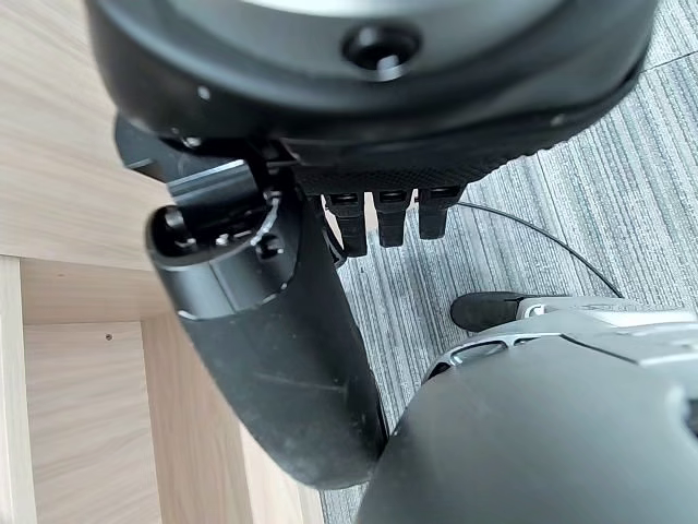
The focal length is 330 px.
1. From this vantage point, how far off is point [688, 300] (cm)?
around 47.5 cm
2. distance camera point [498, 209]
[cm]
around 57.1 cm
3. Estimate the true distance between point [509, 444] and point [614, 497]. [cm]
around 2.3 cm
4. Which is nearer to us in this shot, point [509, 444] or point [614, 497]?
point [614, 497]
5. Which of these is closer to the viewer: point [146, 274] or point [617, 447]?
point [617, 447]
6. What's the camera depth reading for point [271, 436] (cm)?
around 8.2 cm
